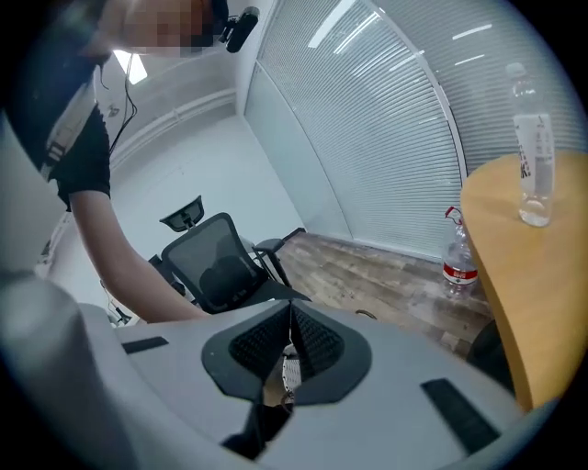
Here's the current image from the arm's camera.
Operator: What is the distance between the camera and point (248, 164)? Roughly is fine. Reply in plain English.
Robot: Looks like 2.23 m.
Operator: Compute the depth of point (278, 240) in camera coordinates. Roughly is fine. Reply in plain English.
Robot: I'd say 0.59 m.
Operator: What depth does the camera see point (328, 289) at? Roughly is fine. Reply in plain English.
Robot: 1.17 m, roughly.
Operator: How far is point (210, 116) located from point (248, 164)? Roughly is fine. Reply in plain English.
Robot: About 1.23 m.
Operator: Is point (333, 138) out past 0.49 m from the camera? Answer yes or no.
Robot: yes
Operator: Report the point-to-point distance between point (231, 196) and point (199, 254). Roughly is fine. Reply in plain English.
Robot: Around 1.67 m.
